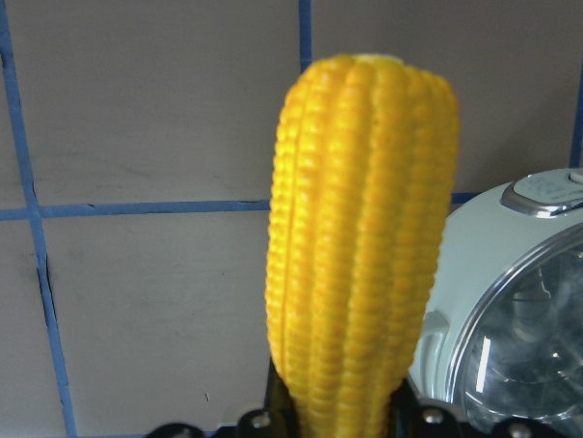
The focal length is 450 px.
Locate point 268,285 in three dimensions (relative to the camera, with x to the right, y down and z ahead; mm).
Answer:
(-7, 19, 130)

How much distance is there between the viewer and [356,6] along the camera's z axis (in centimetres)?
35.7

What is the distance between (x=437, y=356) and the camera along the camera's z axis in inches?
12.04

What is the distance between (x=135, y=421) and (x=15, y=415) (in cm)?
11.7

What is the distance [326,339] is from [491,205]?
271 millimetres

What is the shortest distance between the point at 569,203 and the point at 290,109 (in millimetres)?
254

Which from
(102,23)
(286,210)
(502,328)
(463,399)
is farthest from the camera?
(502,328)

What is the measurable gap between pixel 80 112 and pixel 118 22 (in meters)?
0.08

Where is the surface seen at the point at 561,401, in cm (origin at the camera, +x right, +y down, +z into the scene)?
(22.8, 15.5, 37.2)

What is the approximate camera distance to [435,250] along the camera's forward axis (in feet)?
0.38

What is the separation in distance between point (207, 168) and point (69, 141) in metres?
0.12

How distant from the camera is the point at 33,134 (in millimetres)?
376

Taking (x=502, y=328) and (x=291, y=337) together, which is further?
(x=502, y=328)

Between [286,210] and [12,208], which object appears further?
[12,208]

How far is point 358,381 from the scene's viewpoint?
0.396ft

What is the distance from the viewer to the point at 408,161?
0.339 feet

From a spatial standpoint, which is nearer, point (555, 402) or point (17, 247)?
point (555, 402)

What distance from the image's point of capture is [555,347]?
1.239ft

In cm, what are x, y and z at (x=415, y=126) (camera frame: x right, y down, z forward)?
(2.9, -2.1, 10.2)

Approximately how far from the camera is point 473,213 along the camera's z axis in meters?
0.35

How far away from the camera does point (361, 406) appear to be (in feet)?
0.41

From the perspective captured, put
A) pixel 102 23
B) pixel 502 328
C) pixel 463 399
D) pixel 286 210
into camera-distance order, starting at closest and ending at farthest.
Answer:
1. pixel 286 210
2. pixel 463 399
3. pixel 102 23
4. pixel 502 328

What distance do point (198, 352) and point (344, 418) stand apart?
33.2 centimetres
